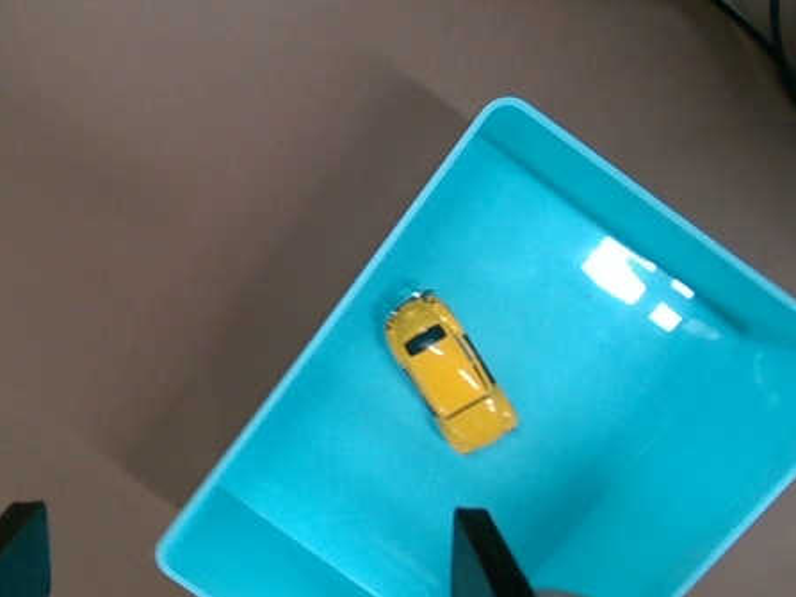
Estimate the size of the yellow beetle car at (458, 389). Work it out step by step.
Real span ~ 10.4 cm
Edges: (403, 303), (492, 443)
Span in the image = sqrt((492 - 403)**2 + (443 - 303)**2) = 166 px
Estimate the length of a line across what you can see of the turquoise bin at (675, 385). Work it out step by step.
Real span ~ 24.8 cm
Edges: (327, 320), (685, 590)
Span in the image = sqrt((685 - 327)**2 + (590 - 320)**2) = 448 px
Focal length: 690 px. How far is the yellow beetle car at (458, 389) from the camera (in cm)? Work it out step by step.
Distance = focal length * real span / span in the image = 690 * 10.4 / 166 = 43.2 cm
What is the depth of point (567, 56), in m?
0.425
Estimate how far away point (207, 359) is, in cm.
47.5
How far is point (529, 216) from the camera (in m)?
0.440
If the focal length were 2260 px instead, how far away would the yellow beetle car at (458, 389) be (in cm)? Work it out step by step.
Distance = focal length * real span / span in the image = 2260 * 10.4 / 166 = 141.6 cm
